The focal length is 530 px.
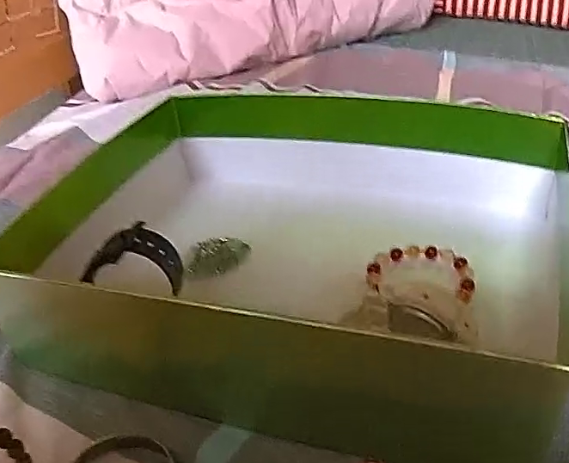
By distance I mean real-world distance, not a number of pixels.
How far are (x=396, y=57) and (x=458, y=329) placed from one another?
21.24 inches

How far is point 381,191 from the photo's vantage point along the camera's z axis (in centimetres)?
35.6

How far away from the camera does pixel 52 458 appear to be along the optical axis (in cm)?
21.9

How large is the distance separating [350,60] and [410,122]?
37.9cm

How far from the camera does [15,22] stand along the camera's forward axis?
633 mm

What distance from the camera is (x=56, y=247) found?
0.298m

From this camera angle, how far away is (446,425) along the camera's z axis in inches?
6.53

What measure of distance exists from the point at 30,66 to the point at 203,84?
0.886 feet

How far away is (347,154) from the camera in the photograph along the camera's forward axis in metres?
0.354

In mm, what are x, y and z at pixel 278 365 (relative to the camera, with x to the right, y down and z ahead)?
(-2, 46, 181)

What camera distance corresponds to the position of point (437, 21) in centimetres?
87.7

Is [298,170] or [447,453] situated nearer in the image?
[447,453]

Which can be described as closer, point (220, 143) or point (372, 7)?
point (220, 143)

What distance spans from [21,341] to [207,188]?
19.1 cm

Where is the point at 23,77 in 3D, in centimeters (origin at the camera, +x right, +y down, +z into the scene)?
(-37.2, -23.6, 66.9)

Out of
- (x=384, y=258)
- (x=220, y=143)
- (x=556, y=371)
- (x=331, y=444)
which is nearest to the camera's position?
(x=556, y=371)

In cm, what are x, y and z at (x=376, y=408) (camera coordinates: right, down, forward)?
(3.1, 6.1, 17.5)

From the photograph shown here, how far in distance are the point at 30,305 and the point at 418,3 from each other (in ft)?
2.390

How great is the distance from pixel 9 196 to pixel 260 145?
0.272m

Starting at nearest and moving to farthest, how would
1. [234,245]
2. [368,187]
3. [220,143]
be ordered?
[234,245] < [368,187] < [220,143]

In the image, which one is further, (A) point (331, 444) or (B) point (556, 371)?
(A) point (331, 444)

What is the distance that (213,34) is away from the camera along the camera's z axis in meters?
0.647

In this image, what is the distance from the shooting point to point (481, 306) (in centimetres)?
25.8
